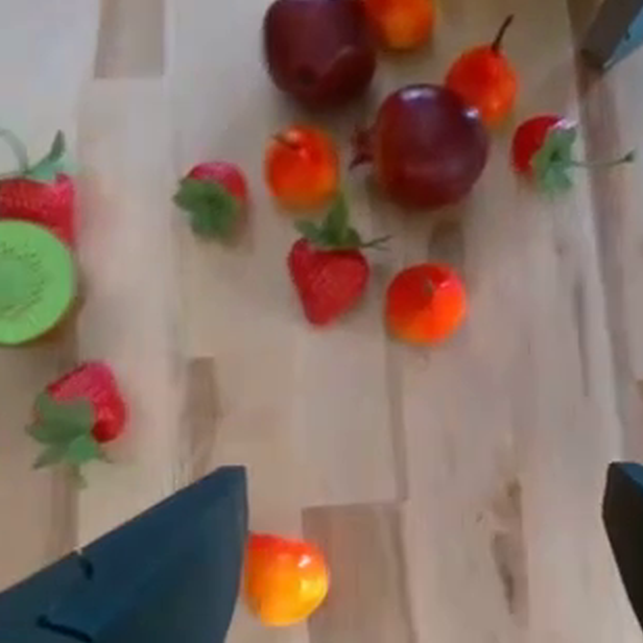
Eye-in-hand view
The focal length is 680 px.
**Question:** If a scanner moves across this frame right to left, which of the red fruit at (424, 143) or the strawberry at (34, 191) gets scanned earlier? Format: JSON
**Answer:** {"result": "the red fruit"}

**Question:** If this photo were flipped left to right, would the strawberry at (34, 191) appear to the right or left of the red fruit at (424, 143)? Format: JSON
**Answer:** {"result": "right"}

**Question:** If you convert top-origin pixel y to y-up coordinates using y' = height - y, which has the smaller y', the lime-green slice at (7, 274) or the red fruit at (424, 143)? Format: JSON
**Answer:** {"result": "the lime-green slice"}

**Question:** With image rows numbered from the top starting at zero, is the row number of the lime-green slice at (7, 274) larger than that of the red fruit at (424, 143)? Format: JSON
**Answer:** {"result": "yes"}

